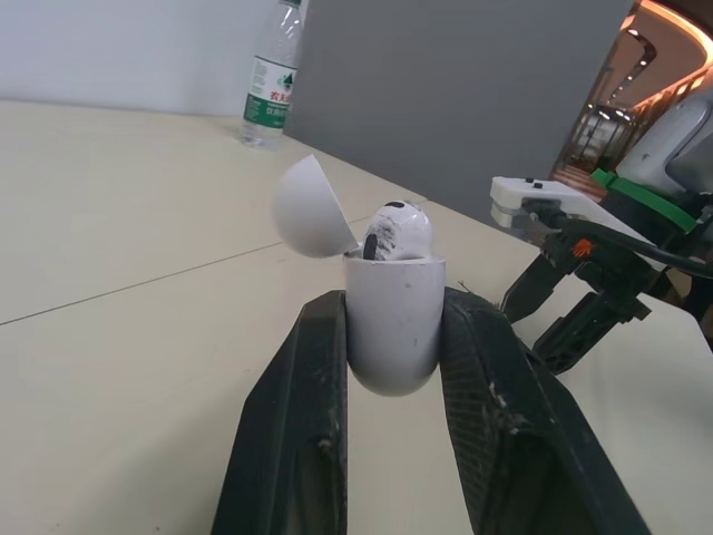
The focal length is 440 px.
the white earbud case near <390, 322> depth value	81 mm
depth of the surface at <125, 496>	159 mm
the surface at <114, 273> observed depth	274 mm
distance from camera to the surface at <508, 198>	258 mm
the surface at <269, 98> camera depth	611 mm
the surface at <310, 328> depth (from camera)	77 mm
closer to viewer the surface at <270, 164> vs the surface at <583, 315>	the surface at <583, 315>
